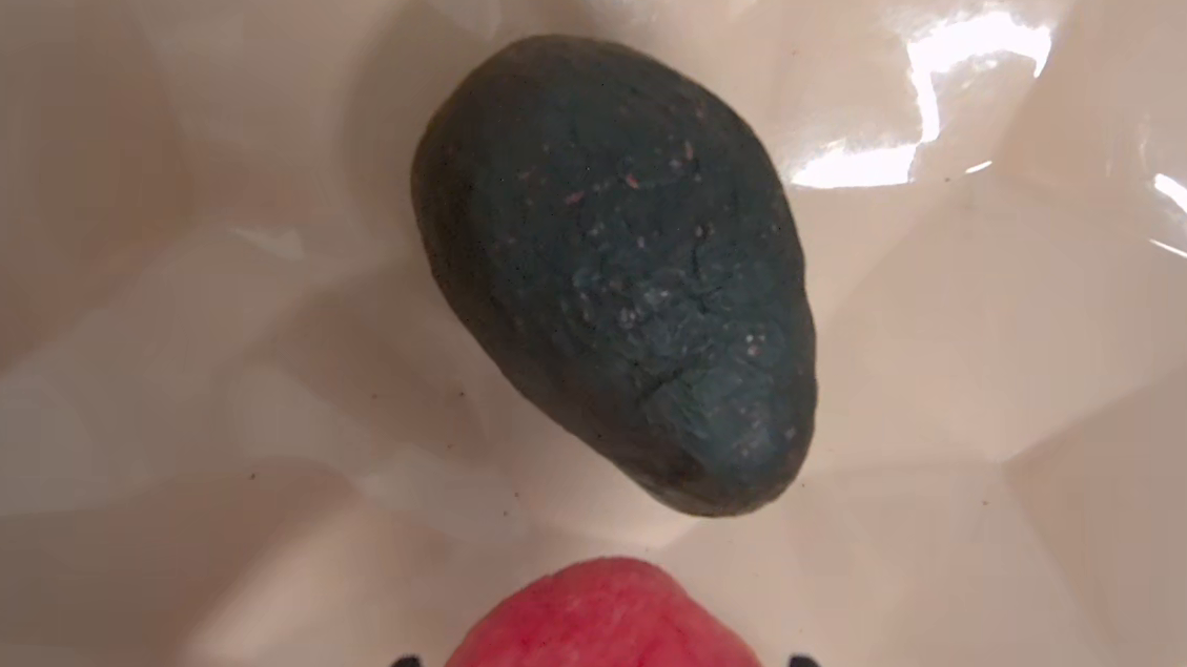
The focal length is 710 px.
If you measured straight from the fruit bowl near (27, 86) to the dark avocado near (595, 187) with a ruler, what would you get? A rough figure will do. 7 centimeters
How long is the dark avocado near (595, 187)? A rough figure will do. 8 centimeters
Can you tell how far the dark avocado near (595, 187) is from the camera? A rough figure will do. 10 centimeters
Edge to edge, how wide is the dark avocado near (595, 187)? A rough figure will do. 5 centimeters
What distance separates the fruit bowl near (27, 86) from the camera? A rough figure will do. 8 centimeters
